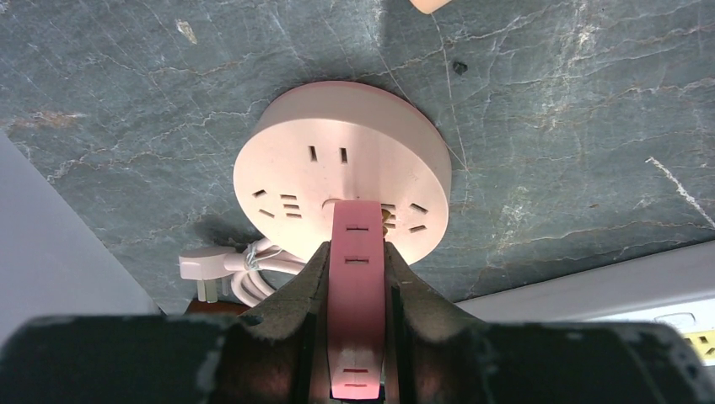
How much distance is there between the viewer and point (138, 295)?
368 millimetres

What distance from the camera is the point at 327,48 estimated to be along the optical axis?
0.144 metres

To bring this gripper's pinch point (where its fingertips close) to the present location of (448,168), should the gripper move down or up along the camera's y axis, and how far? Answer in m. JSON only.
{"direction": "up", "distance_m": 0.034}

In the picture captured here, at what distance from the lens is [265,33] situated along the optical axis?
0.144 metres

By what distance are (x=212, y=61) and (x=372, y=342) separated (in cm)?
13.4

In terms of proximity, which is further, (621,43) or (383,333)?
(621,43)

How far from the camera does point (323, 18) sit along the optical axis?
0.136 m

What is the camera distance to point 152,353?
3.2 centimetres

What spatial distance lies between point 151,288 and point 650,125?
39.3cm

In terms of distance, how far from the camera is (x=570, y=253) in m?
0.204

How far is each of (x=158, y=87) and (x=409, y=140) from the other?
0.124 metres

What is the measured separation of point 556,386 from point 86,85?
0.228 metres

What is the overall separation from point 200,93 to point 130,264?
0.729 feet

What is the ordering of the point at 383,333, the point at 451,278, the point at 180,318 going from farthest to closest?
the point at 451,278 → the point at 383,333 → the point at 180,318

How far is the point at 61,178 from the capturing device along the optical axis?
0.243 m

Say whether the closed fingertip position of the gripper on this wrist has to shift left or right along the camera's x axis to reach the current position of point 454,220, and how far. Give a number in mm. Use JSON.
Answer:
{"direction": "right", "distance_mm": 52}

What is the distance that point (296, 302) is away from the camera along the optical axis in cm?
8.5

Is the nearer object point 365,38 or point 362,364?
point 362,364

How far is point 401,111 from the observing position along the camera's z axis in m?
0.146

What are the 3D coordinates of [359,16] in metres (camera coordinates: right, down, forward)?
(-0.001, -0.069, 0.133)

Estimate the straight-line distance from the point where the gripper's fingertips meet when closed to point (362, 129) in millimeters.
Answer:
48

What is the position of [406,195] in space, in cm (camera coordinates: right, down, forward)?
(1.8, -0.3, 15.3)

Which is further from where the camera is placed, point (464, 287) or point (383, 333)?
point (464, 287)

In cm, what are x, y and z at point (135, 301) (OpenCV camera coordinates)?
(-24.1, 10.4, 38.3)

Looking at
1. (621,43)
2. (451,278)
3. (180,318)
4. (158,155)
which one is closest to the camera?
(180,318)

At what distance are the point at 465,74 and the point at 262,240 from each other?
0.157 metres

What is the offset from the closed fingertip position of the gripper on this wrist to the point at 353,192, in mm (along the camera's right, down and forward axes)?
(-2, -23, 7)
